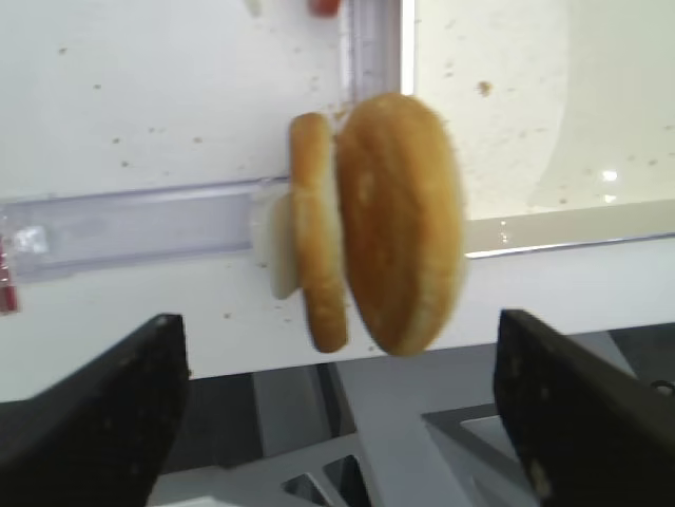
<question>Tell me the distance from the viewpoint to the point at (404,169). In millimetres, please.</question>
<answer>Looks like 155 mm.</answer>
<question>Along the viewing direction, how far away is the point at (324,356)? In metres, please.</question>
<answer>I'd estimate 0.267 m.</answer>
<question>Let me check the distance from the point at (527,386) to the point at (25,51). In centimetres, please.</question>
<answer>22.2 cm</answer>
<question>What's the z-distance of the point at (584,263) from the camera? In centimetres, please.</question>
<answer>Estimated at 26.8 cm.</answer>
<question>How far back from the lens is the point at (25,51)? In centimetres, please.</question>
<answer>21.1 cm or so.</answer>
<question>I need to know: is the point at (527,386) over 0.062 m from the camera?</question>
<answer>yes</answer>
